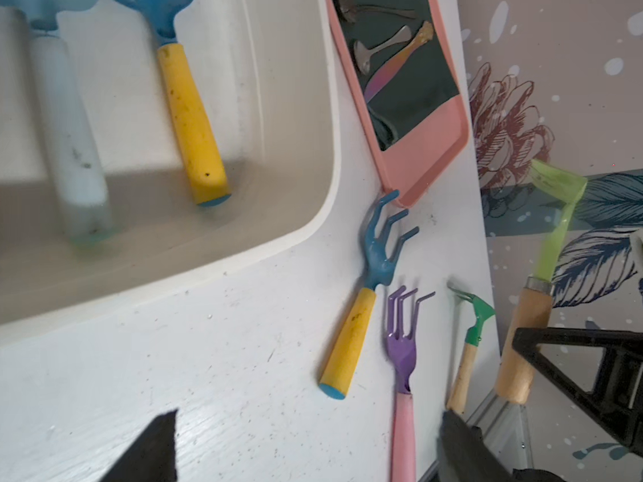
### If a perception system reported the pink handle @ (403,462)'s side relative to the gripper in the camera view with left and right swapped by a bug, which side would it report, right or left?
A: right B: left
B

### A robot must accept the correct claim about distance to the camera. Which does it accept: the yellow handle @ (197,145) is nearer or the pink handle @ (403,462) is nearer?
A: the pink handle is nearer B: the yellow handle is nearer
B

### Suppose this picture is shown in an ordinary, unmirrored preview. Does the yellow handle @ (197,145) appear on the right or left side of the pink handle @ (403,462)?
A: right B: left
B

